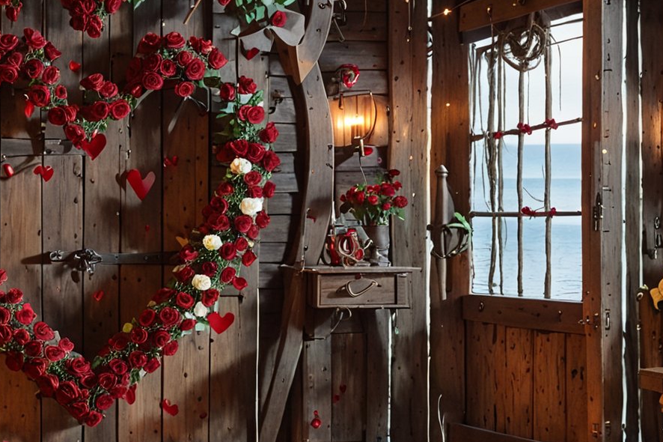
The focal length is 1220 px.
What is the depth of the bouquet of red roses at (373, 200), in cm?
569.5
